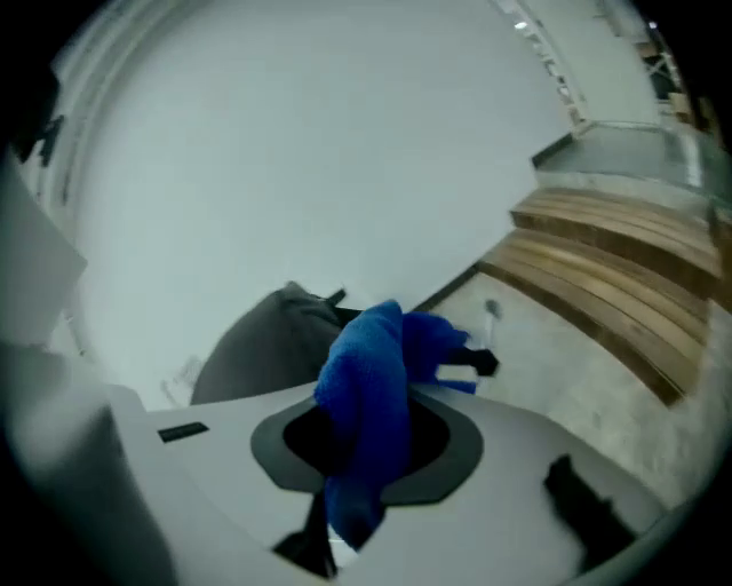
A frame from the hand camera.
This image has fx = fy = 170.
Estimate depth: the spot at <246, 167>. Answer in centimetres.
50.6
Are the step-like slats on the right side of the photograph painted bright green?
No, they are brown and wooden in appearance.
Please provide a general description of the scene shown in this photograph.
The wide-angle view shows a soft blue item at the gripper in the foreground, with a dark grey rounded object just beyond it. A large, plain pale surface fills much of the background. Wooden steps or slats appear on the right, beside a light, mottled surface.
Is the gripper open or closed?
The gripper appears to be closed around a soft item.
